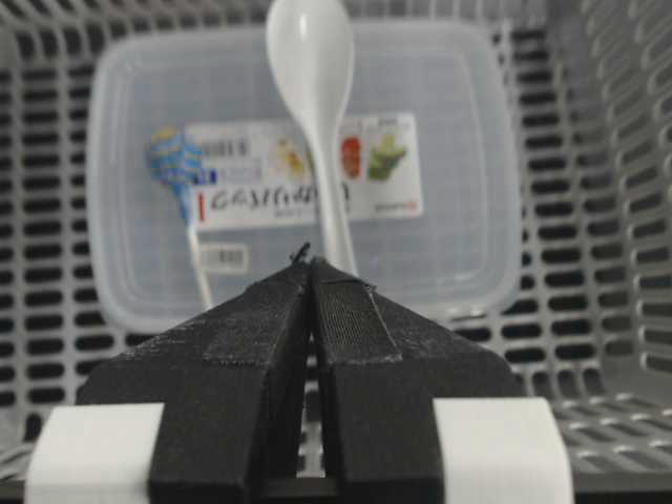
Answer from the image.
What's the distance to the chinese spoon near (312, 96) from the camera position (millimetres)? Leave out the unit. 299
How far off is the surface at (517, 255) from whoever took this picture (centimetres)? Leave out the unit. 31.9
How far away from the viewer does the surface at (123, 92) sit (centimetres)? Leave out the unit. 33.5
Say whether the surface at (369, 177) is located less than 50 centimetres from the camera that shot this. yes
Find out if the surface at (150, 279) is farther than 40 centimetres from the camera no
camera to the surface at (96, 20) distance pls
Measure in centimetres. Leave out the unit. 38.7
